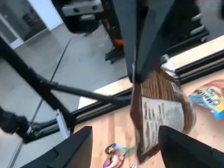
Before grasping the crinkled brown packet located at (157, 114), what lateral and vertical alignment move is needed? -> The in-plane displacement between the gripper axis and the crinkled brown packet located at (157, 114) amounts to 2.4 cm right and 0.2 cm up.
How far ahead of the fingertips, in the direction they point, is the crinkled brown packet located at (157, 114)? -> Along where the gripper points, the separation between its tips and the crinkled brown packet located at (157, 114) is 2.1 cm.
